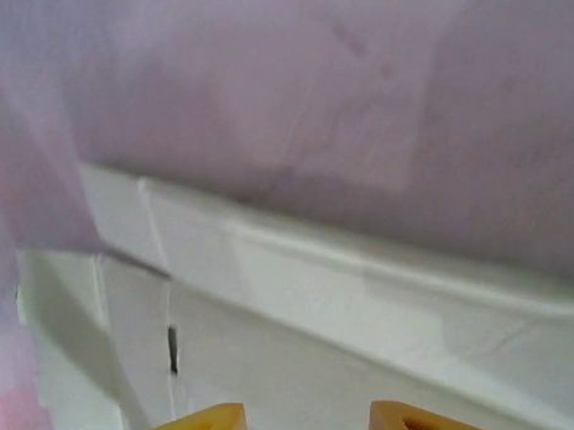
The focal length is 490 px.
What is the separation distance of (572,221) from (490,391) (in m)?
0.041

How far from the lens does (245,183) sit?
135 mm

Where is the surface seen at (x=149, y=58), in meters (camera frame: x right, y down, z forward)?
(-0.041, -0.047, 0.150)

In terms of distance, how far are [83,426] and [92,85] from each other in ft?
0.532

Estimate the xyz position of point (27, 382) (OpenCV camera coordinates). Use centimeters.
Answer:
(-15.8, 10.2, 29.3)

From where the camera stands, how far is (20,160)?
225 mm

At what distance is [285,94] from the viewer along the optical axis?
0.120 m

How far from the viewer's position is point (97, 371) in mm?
223

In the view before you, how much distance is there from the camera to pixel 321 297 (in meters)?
0.126

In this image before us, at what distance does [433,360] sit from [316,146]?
57 millimetres

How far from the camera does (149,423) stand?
20.4 centimetres

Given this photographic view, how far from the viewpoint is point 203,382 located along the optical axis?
17.0 cm

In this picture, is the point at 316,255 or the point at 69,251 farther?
the point at 69,251

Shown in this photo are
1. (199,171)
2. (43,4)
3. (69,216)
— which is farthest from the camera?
(69,216)

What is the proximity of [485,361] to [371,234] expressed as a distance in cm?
3.7

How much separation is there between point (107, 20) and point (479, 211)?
131mm

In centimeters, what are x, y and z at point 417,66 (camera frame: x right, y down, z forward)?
(2.6, -2.9, 9.7)

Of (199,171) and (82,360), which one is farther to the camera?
(82,360)

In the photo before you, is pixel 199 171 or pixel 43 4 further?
pixel 43 4

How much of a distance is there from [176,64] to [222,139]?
0.026 metres

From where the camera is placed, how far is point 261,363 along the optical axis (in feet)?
0.485

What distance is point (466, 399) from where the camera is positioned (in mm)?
105

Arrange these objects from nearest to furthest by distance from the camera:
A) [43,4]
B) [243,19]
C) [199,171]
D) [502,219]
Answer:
[502,219] → [243,19] → [199,171] → [43,4]
